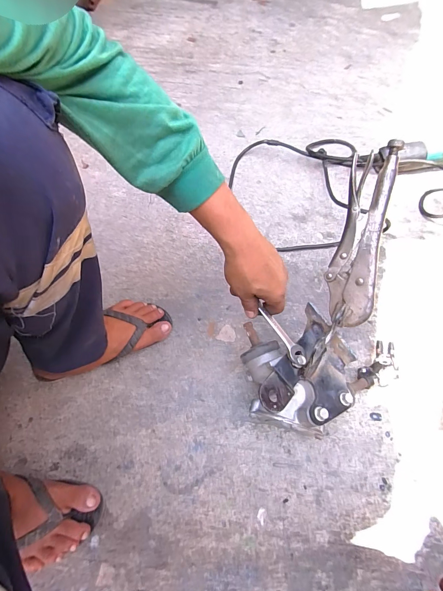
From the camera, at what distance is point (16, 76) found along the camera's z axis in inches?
7.72

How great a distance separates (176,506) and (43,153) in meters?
0.50

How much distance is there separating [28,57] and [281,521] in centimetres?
59.3

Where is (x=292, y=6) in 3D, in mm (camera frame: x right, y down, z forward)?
(277, -1126, 1204)

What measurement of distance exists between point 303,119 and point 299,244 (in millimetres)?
436

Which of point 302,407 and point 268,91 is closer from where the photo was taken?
point 302,407

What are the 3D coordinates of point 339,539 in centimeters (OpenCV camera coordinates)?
(17.4, 35.9, 45.4)

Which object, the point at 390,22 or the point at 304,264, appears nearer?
the point at 304,264

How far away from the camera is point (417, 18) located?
1201 millimetres

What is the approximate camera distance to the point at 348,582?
434 mm

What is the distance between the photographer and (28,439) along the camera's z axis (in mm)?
515

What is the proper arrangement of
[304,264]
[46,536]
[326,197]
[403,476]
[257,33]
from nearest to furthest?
[46,536], [403,476], [304,264], [326,197], [257,33]

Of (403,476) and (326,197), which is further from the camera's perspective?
(326,197)

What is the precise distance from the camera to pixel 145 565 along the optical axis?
1.443 ft

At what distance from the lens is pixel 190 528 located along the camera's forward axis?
18.04 inches

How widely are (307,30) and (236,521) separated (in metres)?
1.50

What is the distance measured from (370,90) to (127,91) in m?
1.00

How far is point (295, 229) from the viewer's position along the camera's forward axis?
70.9cm

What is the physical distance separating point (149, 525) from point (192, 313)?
344mm

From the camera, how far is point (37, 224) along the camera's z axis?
0.21 meters

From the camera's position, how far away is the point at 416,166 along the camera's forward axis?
79.0 cm

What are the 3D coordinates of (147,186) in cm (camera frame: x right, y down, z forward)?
(-7.4, -10.9, 30.9)

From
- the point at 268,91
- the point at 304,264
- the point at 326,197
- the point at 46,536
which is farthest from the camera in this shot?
the point at 268,91
